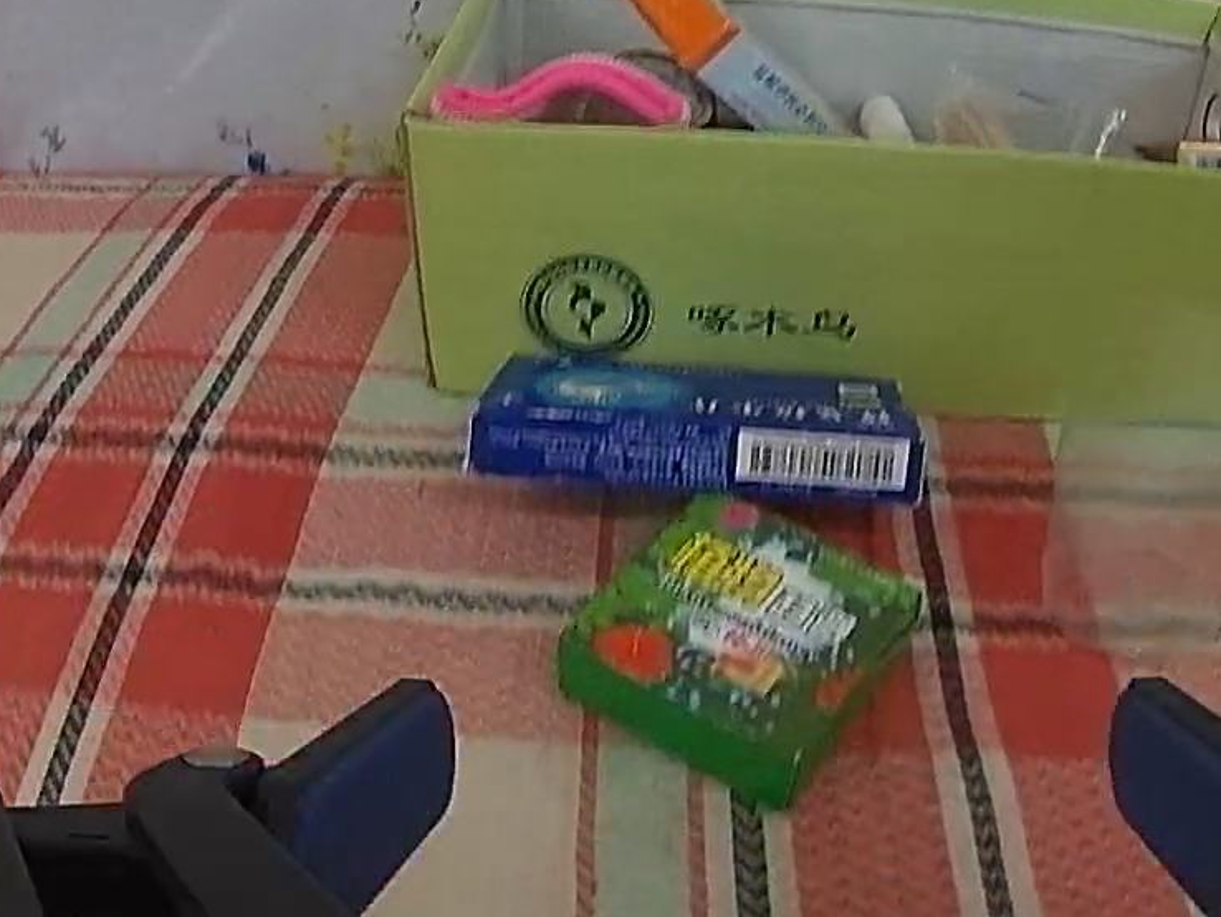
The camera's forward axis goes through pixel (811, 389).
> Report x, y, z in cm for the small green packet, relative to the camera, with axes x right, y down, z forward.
[-0.8, 5.3, 25.6]
